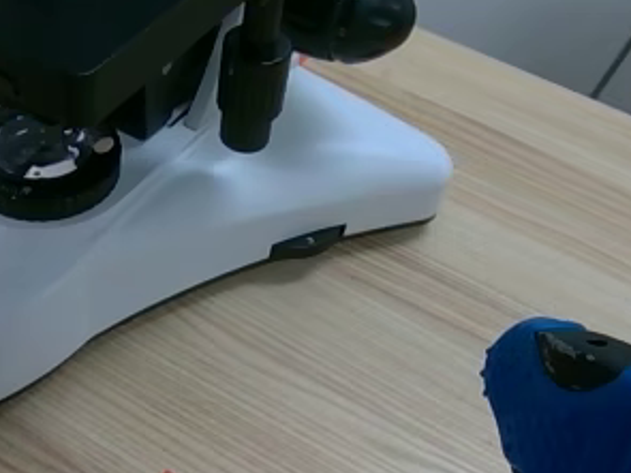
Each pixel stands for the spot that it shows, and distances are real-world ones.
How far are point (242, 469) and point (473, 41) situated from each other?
1304mm

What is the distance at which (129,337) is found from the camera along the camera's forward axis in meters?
0.38

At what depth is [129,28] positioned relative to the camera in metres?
0.23

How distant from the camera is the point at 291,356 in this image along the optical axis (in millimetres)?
391

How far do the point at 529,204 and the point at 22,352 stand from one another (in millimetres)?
302

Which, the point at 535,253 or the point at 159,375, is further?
the point at 535,253

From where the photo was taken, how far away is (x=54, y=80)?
0.21 meters

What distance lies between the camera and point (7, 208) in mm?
320

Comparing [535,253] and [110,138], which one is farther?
[535,253]

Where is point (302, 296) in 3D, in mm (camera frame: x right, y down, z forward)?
(-7, 30, 418)

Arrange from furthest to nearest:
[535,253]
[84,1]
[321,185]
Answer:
[535,253], [321,185], [84,1]

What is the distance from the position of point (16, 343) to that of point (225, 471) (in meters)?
0.10

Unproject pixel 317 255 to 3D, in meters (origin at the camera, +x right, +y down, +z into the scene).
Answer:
(0.000, 0.011, 0.439)

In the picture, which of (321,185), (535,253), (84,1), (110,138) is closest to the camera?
(84,1)

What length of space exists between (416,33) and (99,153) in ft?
1.06

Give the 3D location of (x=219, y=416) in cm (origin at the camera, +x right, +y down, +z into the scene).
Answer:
(-4.2, 7.9, 36.2)

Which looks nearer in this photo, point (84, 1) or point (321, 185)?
point (84, 1)

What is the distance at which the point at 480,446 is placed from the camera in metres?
0.38

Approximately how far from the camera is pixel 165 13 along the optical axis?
236 mm

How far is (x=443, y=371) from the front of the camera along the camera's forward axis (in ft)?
1.32

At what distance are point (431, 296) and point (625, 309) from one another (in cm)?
10.5

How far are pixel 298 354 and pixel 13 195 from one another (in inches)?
5.91

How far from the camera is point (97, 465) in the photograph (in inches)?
13.13
